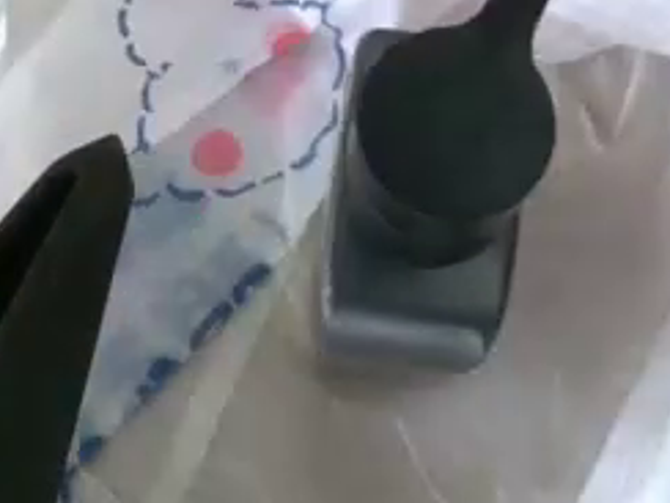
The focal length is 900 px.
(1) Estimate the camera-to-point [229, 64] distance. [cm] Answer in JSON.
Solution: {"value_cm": 23.4}
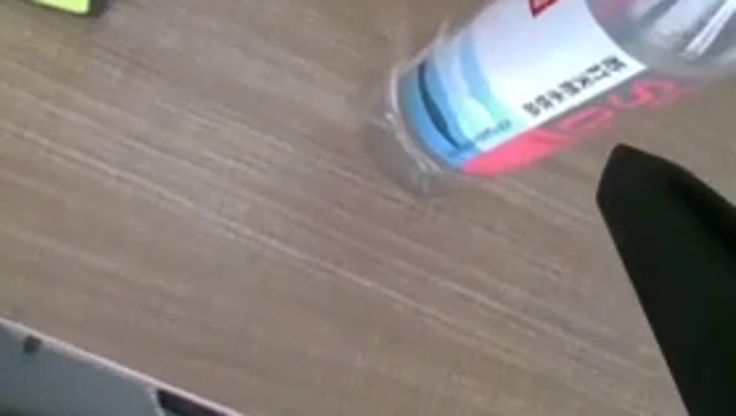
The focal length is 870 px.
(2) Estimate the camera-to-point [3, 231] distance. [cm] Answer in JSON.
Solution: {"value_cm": 29.8}
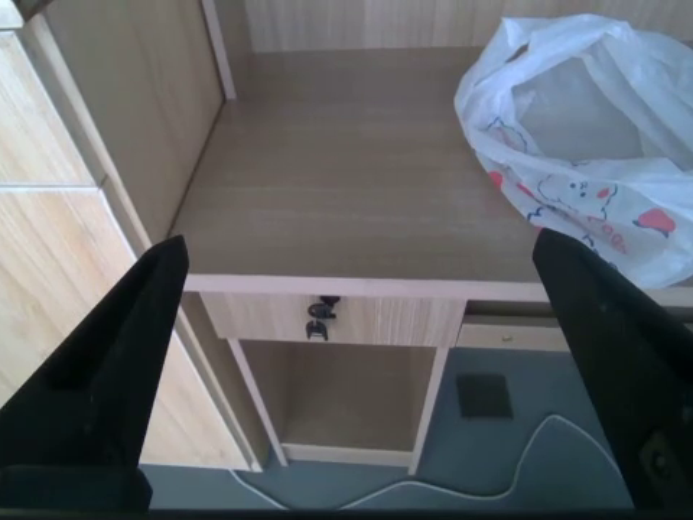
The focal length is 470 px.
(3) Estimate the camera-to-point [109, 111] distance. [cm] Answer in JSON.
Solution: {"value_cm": 36.5}
